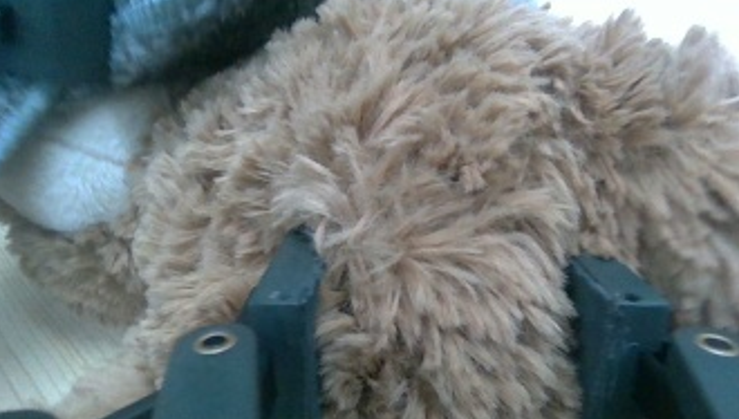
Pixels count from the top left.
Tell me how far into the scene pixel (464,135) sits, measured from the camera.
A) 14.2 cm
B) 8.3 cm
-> B
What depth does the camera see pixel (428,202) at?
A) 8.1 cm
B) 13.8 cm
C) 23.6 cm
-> A
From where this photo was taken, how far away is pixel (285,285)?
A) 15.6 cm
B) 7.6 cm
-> B
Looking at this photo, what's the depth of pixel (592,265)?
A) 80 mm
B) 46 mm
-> A
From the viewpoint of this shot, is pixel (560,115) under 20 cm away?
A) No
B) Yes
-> B
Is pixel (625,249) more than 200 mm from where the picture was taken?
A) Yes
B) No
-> B
